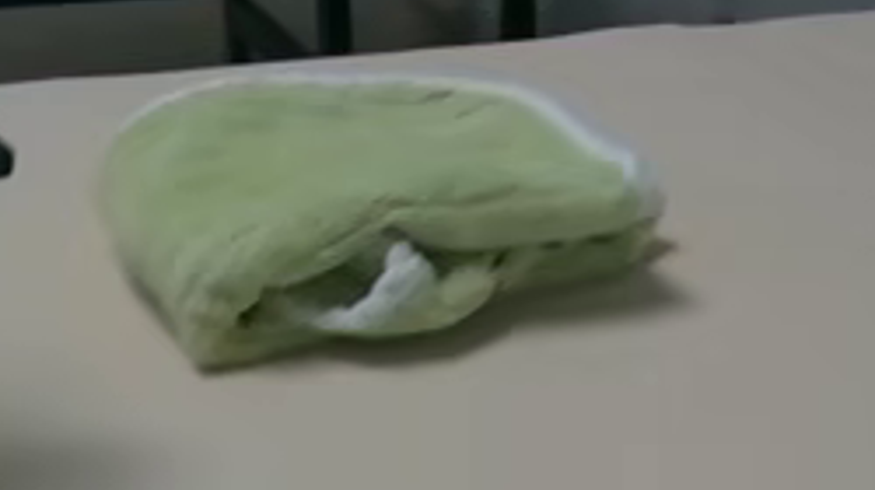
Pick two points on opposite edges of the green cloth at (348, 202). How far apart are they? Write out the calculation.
True size: about 16.4 cm
Opposite edges: (117, 245), (627, 152)
Apparent size = sqrt((627 - 117)^2 + (245 - 152)^2) = 518 px
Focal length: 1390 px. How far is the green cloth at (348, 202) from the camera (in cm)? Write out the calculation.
Depth = focal length * true size / apparent size = 1390 * 16.4 / 518 = 44.0 cm
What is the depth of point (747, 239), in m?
0.52
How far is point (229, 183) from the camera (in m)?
0.43
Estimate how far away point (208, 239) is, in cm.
40.6
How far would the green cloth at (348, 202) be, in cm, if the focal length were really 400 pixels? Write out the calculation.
Depth = focal length * true size / apparent size = 400 * 16.4 / 518 = 12.7 cm
